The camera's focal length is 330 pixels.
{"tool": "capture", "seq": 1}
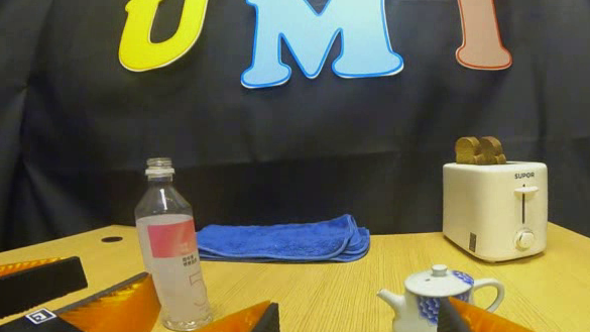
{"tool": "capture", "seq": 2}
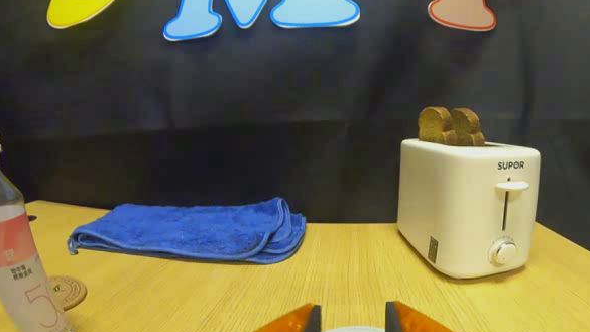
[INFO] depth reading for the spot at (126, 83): 53.6 cm
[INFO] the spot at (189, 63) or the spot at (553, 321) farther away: the spot at (189, 63)
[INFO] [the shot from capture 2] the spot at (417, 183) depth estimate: 39.4 cm
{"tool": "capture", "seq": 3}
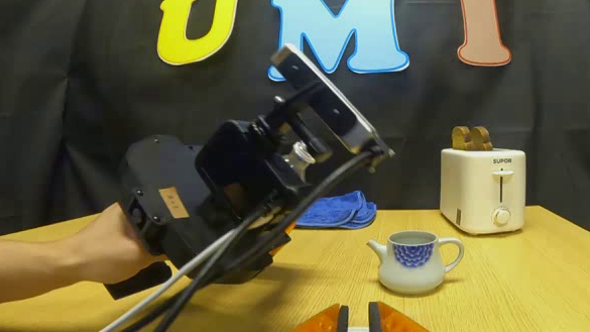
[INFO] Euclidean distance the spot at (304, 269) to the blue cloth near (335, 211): 24.6 cm
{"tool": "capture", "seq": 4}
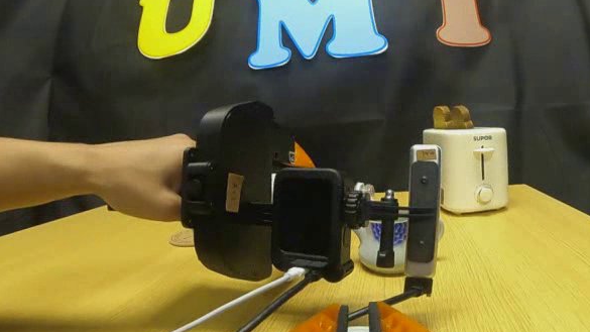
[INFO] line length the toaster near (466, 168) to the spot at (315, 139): 38.8 cm
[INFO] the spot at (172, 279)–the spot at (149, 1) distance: 91.9 cm
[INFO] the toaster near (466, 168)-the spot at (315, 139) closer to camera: the toaster near (466, 168)
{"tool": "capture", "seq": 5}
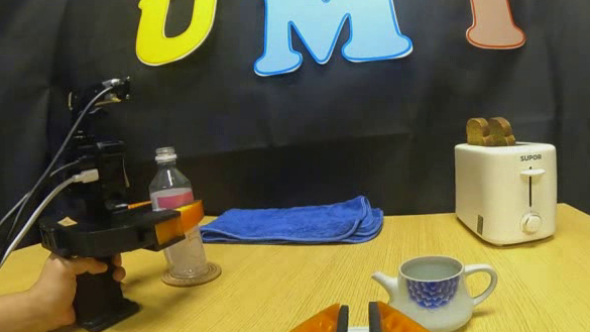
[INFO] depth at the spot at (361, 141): 66.3 cm
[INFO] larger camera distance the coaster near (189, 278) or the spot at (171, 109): the spot at (171, 109)
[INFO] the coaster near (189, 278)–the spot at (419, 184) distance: 49.2 cm
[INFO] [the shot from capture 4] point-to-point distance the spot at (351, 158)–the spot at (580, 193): 59.4 cm
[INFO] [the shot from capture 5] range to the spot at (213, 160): 76.5 cm
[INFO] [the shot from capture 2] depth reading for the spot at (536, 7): 45.3 cm
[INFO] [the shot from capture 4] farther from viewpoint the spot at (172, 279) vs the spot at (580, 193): the spot at (580, 193)
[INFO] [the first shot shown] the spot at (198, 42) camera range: 70.3 cm
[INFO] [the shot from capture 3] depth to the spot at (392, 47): 70.8 cm
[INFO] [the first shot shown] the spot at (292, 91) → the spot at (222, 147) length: 20.9 cm
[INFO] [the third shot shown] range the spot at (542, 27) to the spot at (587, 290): 77.7 cm
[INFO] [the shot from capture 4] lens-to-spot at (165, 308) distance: 29.7 cm
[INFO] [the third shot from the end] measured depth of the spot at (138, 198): 18.0 cm
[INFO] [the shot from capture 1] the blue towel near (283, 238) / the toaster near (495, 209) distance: 37.7 cm
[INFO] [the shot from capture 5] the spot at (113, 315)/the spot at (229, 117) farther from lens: the spot at (229, 117)
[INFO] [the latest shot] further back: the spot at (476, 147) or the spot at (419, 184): the spot at (419, 184)
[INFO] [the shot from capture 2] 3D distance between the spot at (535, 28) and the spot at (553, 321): 61.4 cm
